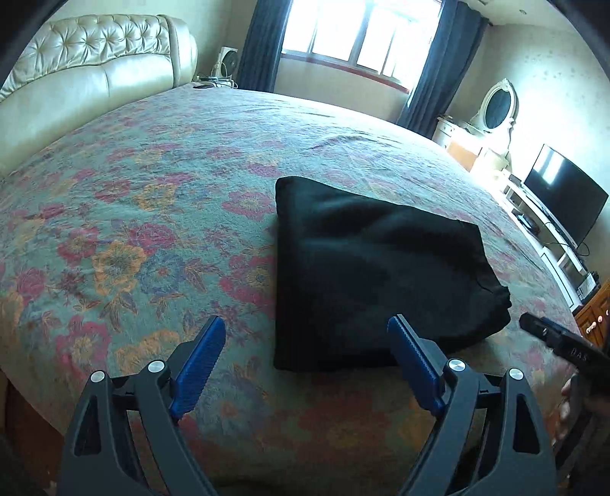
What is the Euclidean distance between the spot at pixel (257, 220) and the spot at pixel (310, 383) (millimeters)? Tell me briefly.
Roughly 210 millimeters.
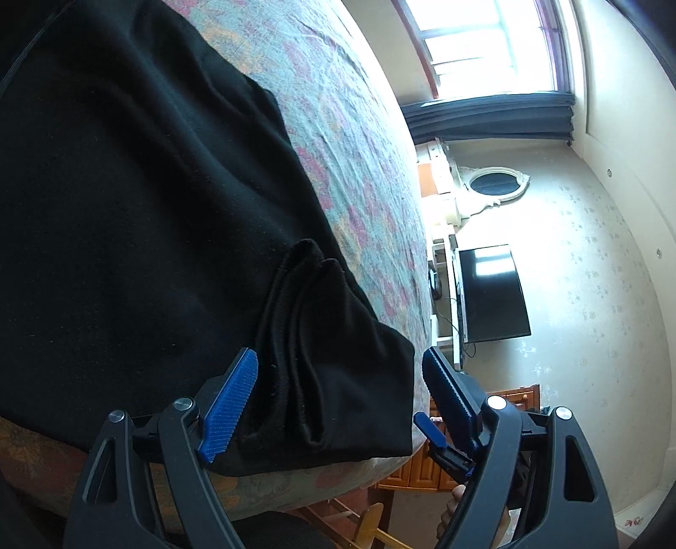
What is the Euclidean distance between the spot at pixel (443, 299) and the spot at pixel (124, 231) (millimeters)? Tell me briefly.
Roughly 2043 millimeters.
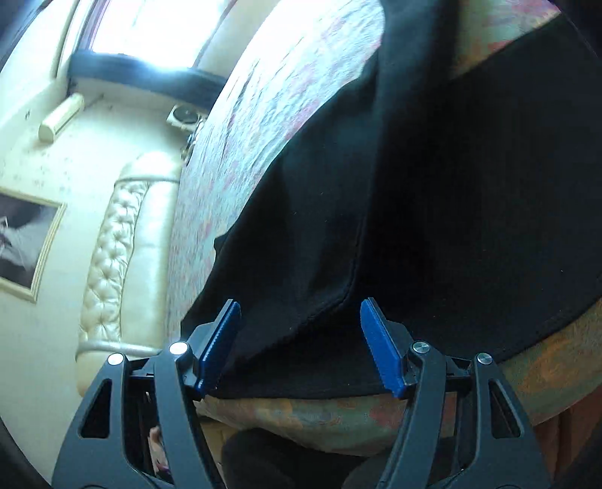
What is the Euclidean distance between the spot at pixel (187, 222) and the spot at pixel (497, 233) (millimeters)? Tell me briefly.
Roughly 998 millimeters.
